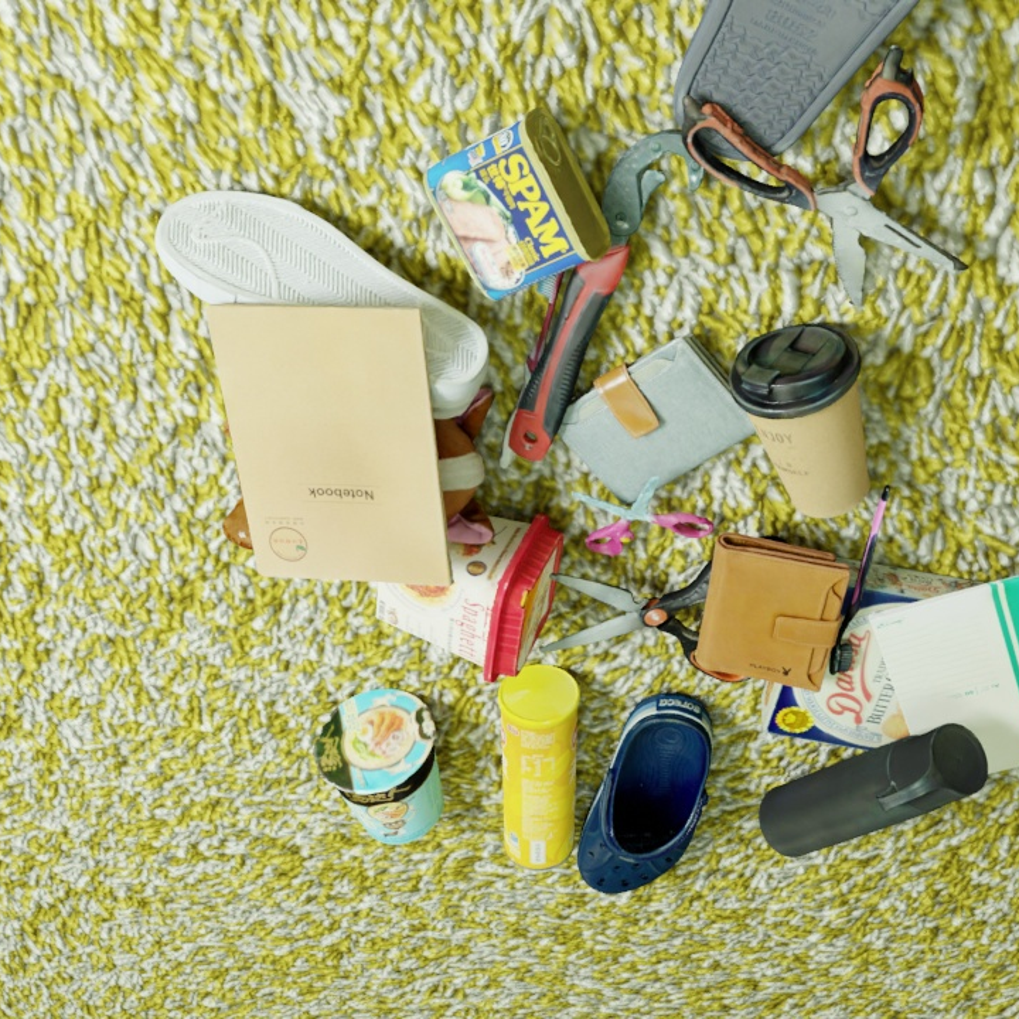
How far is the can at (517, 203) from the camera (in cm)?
84.9
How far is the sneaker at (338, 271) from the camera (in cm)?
90.8
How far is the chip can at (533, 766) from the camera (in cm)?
119.3
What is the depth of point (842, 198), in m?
0.82
